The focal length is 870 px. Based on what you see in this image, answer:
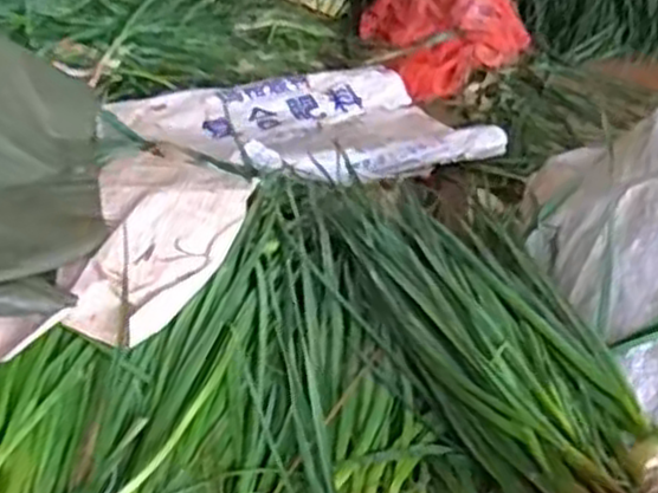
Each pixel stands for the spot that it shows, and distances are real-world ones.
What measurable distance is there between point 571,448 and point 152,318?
14.93 inches

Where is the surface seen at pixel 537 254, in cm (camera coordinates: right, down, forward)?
(21.7, 1.0, 88.1)

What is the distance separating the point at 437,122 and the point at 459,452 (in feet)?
3.546

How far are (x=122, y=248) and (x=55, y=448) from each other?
18.5cm

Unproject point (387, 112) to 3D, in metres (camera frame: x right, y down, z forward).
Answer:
(0.117, -0.251, 1.696)

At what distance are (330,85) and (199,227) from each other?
915 mm

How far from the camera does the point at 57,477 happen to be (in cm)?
69.9

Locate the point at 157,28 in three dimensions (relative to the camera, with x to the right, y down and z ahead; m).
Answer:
(-0.348, -0.445, 1.922)

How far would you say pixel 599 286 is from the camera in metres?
0.756

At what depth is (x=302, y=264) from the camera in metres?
0.874

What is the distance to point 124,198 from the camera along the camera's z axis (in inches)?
34.71

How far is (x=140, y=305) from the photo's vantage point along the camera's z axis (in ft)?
2.509

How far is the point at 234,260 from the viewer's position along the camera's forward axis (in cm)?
83.5

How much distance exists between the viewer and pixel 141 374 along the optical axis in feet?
2.455

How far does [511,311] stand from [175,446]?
0.984ft

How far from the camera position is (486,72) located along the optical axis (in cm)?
176.8

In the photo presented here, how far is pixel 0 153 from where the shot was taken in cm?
86.4

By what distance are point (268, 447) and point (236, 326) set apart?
0.120 m
